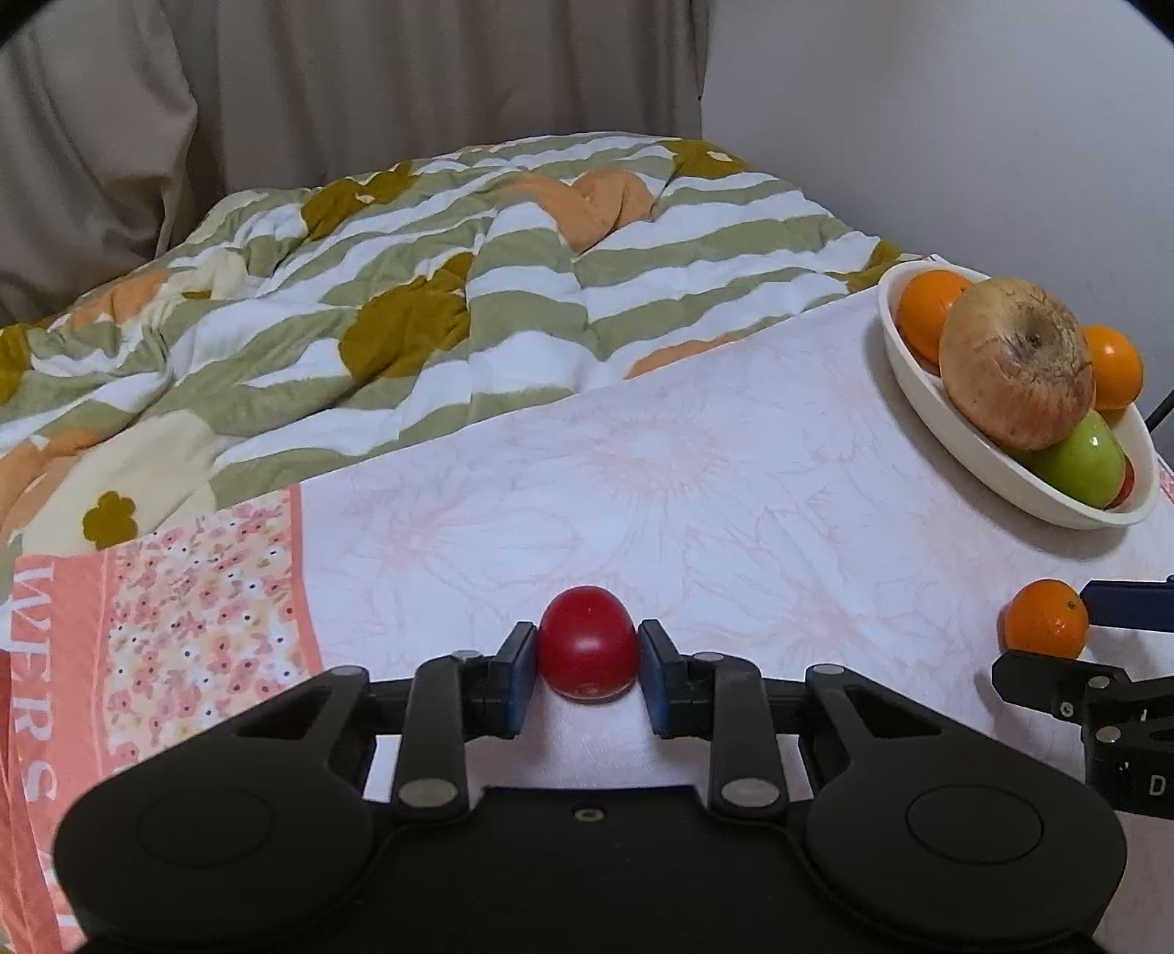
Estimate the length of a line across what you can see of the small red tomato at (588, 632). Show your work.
Physical span ~ 3.4 cm
Edges: (588, 585), (588, 702)
Apparent span = 702 - 585 = 117 px
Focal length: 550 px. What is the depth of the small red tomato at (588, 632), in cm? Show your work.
Depth = focal length * physical span / apparent span = 550 * 3.4 / 117 = 16.0 cm
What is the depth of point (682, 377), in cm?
26.1
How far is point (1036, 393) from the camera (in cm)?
14.7
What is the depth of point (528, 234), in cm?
59.5
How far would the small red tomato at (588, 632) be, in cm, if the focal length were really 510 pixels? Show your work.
Depth = focal length * physical span / apparent span = 510 * 3.4 / 117 = 14.8 cm
